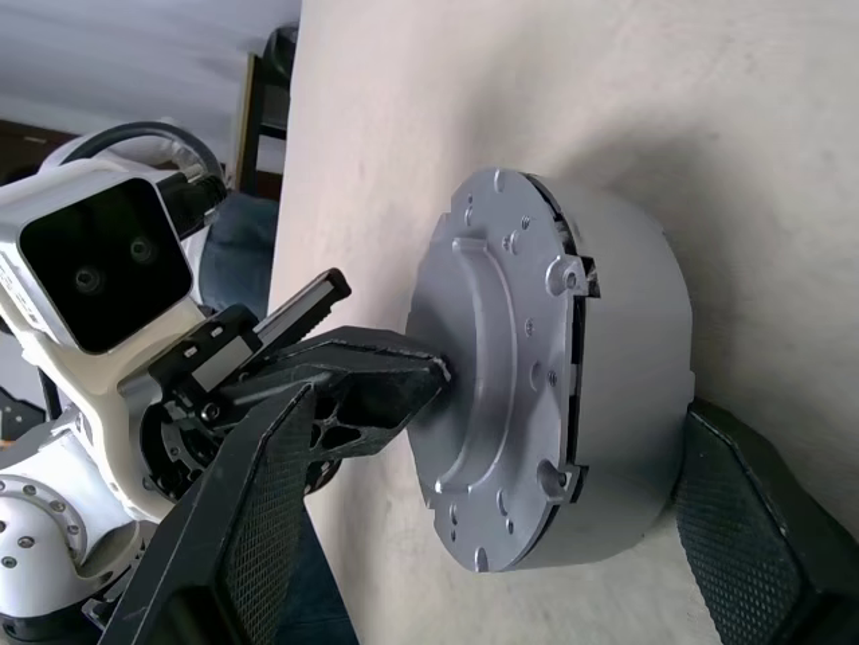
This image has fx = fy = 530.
Operator: Planning a pinch grasp on the motor housing: how wide is it, in inches? No need to be exact. Number only.
Robot: 2
Operator: Can you tell how far the motor housing is from the camera, in inches? No need to be exact. Number only.
Robot: 3
Operator: Check the length of the motor housing. Measure in inches. No need to be exact. Number only.
Robot: 3
